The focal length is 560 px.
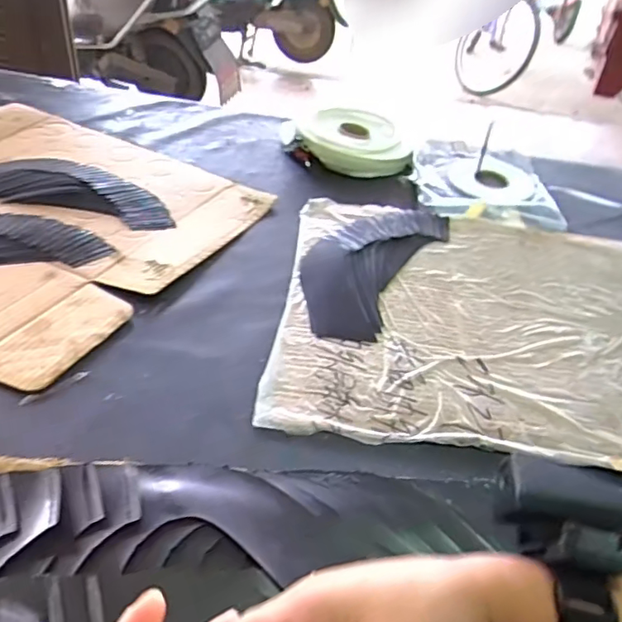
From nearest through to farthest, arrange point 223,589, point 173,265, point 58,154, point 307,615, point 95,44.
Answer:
point 307,615, point 223,589, point 173,265, point 58,154, point 95,44

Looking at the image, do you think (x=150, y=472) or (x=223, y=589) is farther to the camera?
(x=150, y=472)

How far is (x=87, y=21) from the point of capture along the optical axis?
2.323m

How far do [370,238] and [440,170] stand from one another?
22.4 centimetres

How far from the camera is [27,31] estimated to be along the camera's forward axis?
185.7 cm

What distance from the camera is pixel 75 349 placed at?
49.3 cm

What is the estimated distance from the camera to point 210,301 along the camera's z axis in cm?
56.3

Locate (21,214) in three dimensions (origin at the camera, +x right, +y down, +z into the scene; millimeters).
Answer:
(-330, -110, 642)

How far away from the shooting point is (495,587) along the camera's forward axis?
0.769 feet

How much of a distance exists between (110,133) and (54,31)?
1338 millimetres

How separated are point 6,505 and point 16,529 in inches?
0.88

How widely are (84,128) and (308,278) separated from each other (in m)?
0.473

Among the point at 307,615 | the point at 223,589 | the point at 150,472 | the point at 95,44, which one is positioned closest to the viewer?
the point at 307,615

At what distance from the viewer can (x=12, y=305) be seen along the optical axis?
532 millimetres

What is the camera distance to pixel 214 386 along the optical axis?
479mm

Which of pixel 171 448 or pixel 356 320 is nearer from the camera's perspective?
pixel 171 448

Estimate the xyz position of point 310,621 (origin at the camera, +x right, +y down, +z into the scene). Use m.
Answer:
(0.000, 0.122, 0.222)

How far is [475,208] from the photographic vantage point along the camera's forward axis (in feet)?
2.320

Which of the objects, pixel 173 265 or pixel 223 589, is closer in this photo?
pixel 223 589

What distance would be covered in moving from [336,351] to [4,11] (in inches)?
76.13

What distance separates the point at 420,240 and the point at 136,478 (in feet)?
1.343

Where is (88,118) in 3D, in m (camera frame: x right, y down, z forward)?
(-0.341, -0.295, 0.864)

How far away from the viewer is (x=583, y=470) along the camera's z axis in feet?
1.485
